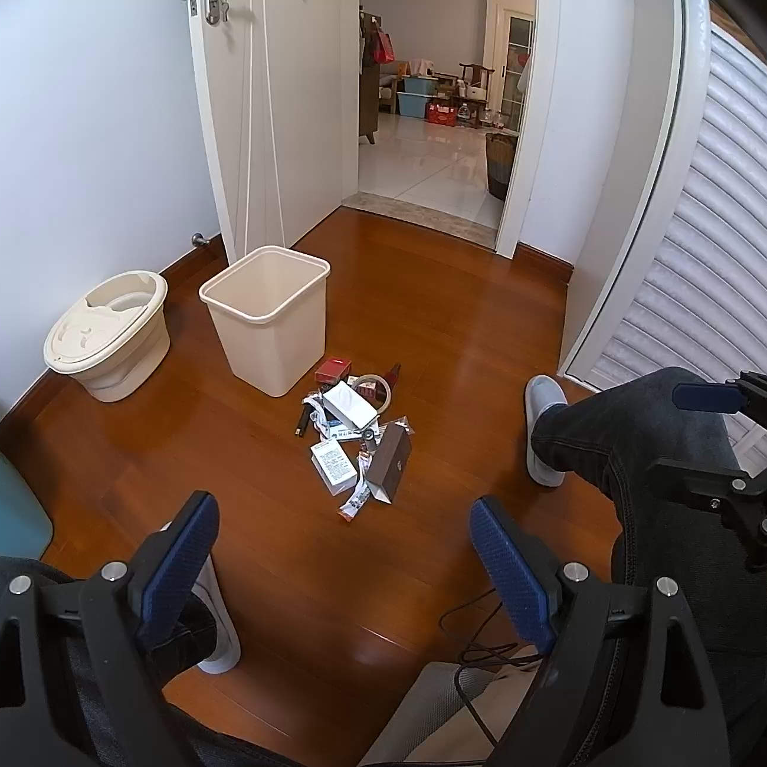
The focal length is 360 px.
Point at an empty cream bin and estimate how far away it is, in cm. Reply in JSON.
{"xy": [268, 319], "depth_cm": 63.8}
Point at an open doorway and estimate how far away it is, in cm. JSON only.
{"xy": [436, 148], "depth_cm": 244.4}
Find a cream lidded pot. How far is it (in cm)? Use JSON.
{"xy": [111, 334], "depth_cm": 71.7}
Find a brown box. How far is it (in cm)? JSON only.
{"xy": [392, 464], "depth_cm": 65.6}
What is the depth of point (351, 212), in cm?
148.8
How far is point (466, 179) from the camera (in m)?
1.908
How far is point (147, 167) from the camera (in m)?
0.807
